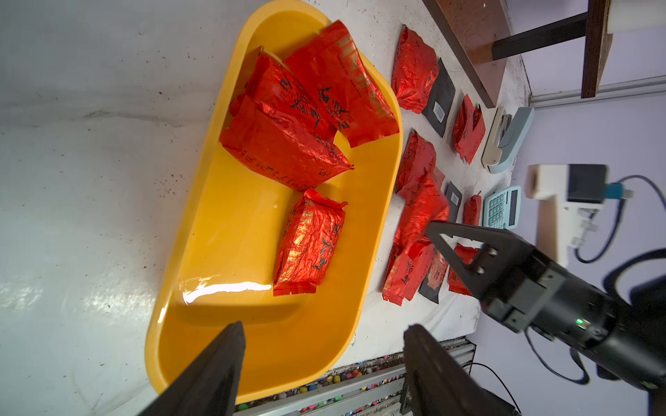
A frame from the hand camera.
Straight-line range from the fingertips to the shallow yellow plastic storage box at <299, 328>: 16 cm.
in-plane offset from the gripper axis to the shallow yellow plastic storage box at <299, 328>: 3 cm left and 12 cm down.
